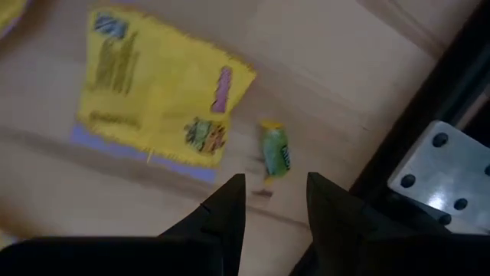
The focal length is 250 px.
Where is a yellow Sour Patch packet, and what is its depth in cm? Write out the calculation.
Position in the image: (167, 83)
Opposite edges: (87, 59), (229, 119)
Apparent size = sqrt((229 - 87)^2 + (119 - 59)^2) = 154 px
Physical size: about 7.3 cm
Distance = focal length * physical size / apparent size = 250 * 7.3 / 154 = 11.9 cm
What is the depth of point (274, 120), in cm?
15.0
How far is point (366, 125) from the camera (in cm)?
16.3
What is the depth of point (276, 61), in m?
0.137
